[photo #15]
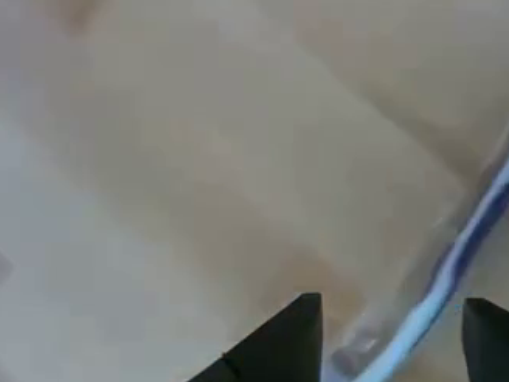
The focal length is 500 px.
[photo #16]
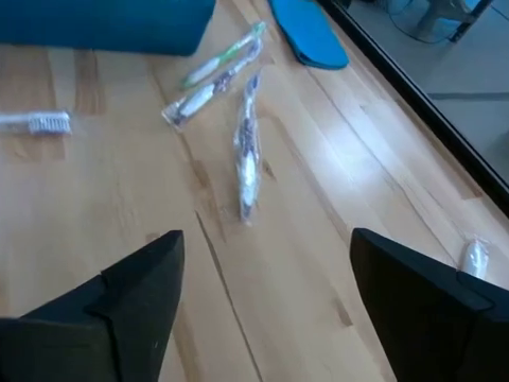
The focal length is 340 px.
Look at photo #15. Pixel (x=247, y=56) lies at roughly 14.3 cm from the camera.
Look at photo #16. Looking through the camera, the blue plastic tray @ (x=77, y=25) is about 32.5 cm away.
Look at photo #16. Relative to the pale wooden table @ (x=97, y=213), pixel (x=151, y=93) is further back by 9.3 cm.
